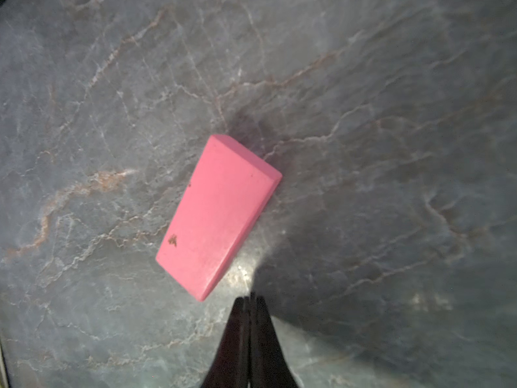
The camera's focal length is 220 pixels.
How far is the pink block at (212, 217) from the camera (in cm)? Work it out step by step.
True size: about 2.8 cm
Opposite edges: (181, 199), (245, 237)
Apparent size = sqrt((245 - 181)^2 + (237 - 199)^2) = 74 px
Distance = focal length * true size / apparent size = 220 * 2.8 / 74 = 8.3 cm
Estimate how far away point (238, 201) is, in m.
0.076
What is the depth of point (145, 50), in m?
0.101
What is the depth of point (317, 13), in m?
0.074
